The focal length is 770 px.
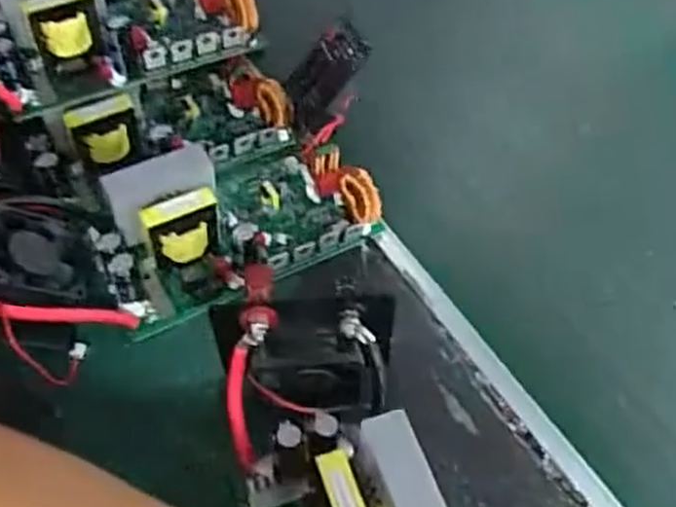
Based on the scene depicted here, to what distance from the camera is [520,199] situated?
125.5cm

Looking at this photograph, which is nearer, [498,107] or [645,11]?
[645,11]

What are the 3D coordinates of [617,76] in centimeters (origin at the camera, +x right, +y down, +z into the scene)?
(40.0, -25.4, 108.6)

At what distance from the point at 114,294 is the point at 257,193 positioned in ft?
0.42

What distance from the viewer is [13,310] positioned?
0.44 meters

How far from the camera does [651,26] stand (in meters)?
1.03

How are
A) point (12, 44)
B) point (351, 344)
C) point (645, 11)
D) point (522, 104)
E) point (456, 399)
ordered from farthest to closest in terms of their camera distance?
point (522, 104)
point (645, 11)
point (12, 44)
point (456, 399)
point (351, 344)

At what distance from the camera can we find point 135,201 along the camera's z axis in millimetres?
498

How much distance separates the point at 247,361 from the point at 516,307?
106.3 centimetres

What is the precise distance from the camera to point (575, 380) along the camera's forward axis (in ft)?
4.84

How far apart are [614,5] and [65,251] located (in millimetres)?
827

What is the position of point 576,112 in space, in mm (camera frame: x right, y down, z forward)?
(352, -209, 1123)

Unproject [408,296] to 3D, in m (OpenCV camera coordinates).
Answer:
(0.049, 0.030, 0.536)

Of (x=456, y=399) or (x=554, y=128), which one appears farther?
(x=554, y=128)

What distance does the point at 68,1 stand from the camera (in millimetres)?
538

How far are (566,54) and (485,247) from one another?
1.259 ft

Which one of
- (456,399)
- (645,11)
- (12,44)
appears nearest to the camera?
(456,399)

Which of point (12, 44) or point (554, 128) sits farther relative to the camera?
point (554, 128)

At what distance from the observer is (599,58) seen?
106.4 centimetres

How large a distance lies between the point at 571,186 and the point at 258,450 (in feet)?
2.97

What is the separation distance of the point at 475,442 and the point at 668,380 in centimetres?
121.0

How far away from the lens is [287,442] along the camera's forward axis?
0.41 meters

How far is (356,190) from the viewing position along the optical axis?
53.6 cm
